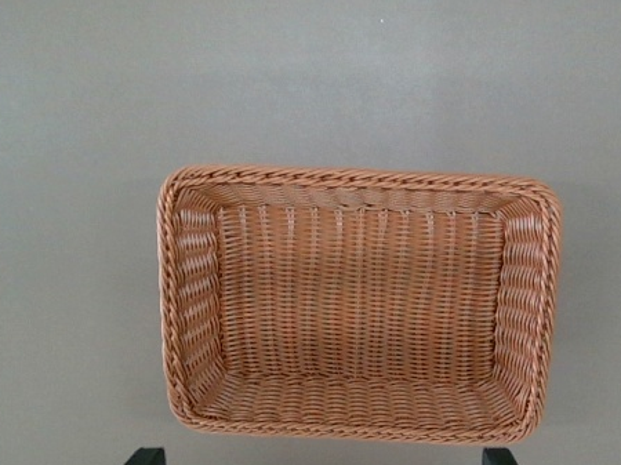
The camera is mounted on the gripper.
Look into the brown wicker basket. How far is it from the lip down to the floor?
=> about 59 millimeters
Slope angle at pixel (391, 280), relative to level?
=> about 1°
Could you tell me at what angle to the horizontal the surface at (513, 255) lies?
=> about 67°
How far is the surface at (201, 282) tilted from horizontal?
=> about 66°
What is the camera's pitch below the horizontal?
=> about 80°
